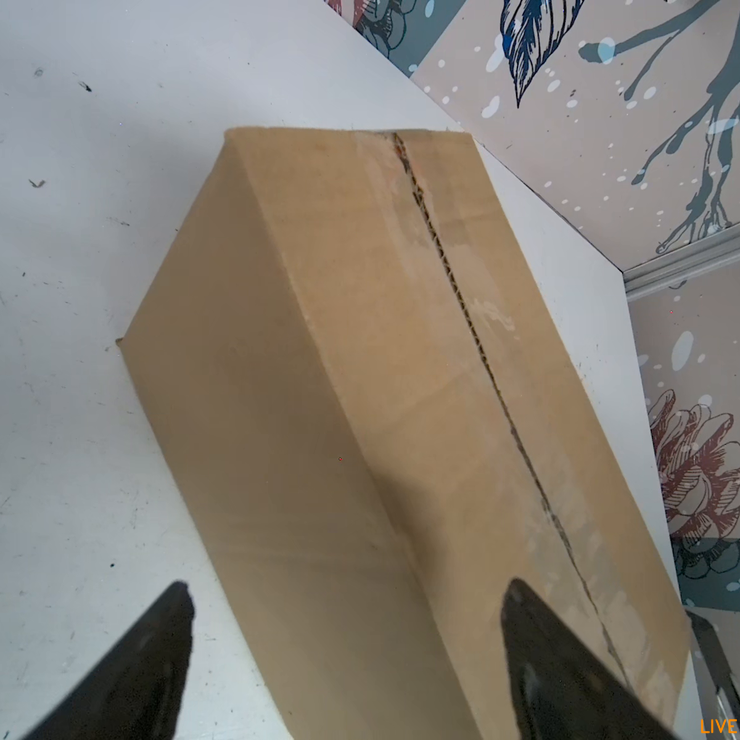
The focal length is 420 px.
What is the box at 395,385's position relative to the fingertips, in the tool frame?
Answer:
The fingertips need to go 16 millimetres right, 26 millimetres up and 46 millimetres forward.
